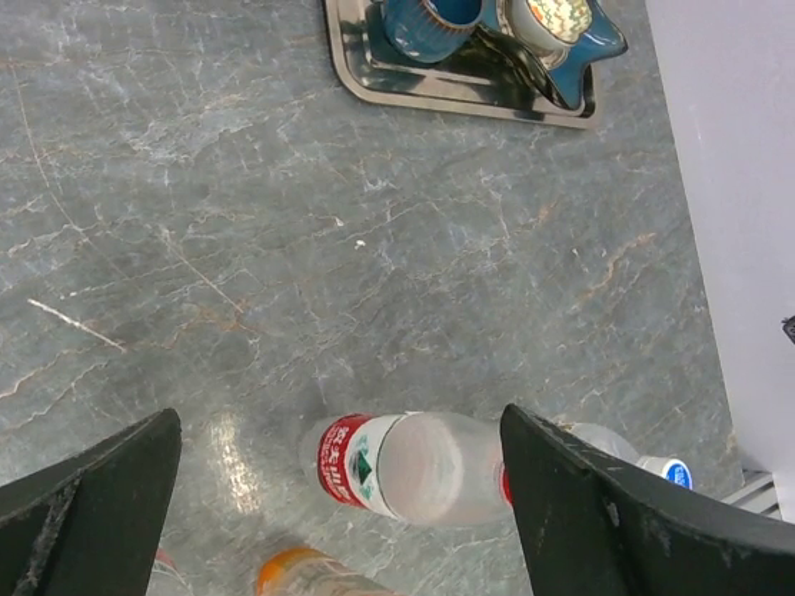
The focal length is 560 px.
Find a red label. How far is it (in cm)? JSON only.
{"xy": [335, 439], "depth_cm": 37.5}
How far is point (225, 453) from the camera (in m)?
0.406
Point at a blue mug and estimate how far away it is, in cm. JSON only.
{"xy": [425, 29], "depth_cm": 47.6}
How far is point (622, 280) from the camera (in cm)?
63.6
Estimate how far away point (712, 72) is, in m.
0.702
